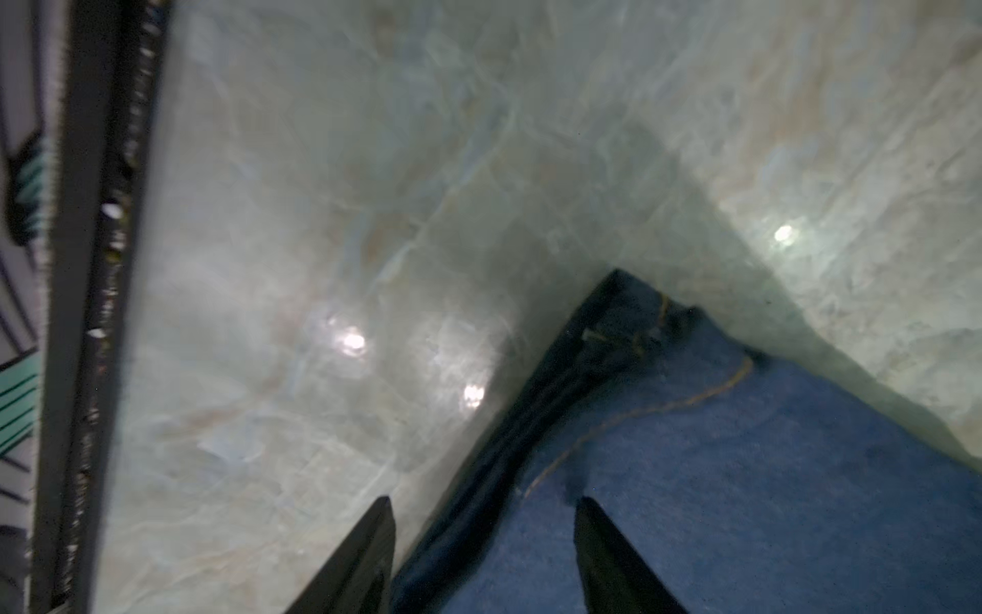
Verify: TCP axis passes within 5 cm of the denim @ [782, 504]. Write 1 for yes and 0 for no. 0
